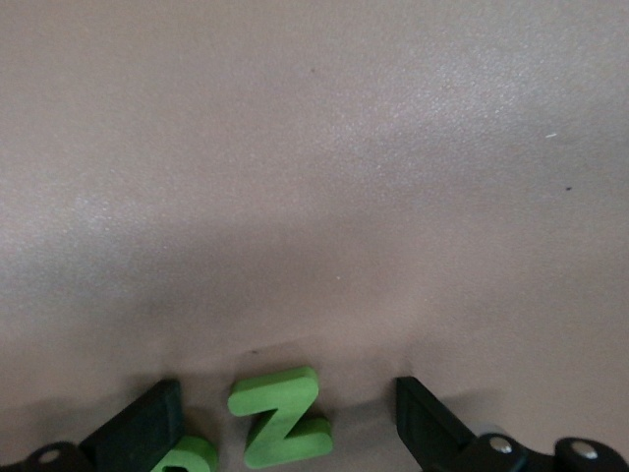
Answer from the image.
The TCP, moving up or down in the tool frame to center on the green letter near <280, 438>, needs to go 5 mm down.
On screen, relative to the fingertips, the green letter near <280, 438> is lower.
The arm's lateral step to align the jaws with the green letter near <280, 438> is 2 mm left.
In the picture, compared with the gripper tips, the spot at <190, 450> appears lower.
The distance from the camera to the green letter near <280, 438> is 130 mm.
